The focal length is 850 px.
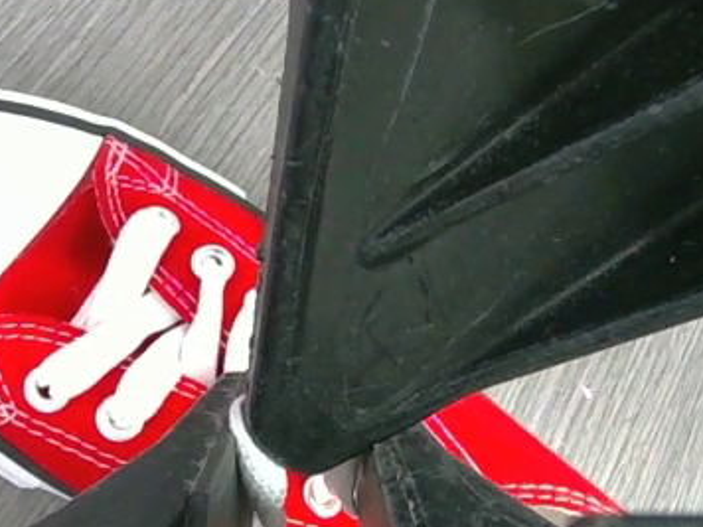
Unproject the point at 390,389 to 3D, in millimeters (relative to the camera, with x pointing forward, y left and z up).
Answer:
(105, -5, -16)

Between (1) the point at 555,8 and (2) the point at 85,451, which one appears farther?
(2) the point at 85,451

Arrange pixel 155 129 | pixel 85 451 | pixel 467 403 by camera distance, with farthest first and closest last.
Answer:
pixel 155 129 → pixel 467 403 → pixel 85 451

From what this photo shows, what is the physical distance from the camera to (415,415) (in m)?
0.11

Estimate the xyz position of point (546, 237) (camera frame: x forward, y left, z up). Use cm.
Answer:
(9.5, -2.1, 0.3)

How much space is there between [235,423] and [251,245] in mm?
90

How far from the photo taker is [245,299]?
194mm

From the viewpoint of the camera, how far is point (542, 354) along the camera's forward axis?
0.326ft

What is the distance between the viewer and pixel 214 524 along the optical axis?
0.289 feet

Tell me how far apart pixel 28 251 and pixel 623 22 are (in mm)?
144

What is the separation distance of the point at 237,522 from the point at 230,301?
0.287 feet

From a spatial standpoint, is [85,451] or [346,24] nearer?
[346,24]

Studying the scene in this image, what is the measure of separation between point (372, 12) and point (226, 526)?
0.06m

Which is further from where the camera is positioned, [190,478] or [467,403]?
[467,403]

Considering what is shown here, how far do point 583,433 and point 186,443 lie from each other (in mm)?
182

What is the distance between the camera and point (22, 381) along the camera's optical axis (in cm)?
17.5

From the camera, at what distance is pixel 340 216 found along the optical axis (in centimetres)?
9.0

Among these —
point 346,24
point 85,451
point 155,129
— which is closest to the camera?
point 346,24

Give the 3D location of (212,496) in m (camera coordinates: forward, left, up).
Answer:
(0.093, 0.015, -0.026)

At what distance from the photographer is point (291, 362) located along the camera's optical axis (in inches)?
3.97

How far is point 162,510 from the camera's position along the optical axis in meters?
0.09

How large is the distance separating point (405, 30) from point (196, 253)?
0.12 meters

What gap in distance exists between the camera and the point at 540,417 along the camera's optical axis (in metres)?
0.26
